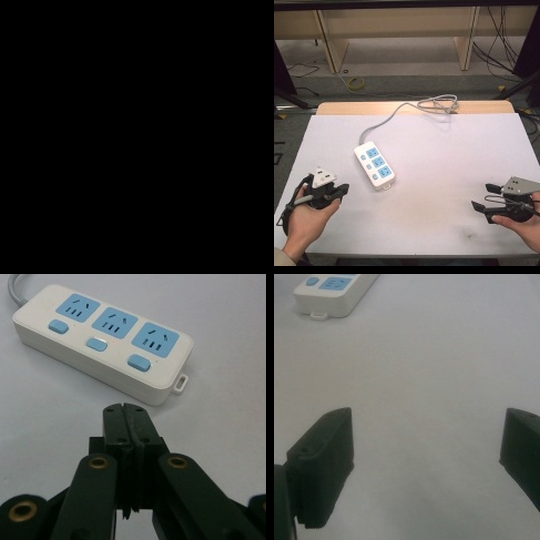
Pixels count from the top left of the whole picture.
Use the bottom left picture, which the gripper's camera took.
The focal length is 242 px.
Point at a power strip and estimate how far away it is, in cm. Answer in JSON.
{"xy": [103, 335], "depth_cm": 22.0}
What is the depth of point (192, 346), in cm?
21.6
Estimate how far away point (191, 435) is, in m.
0.205
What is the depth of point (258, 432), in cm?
20.7
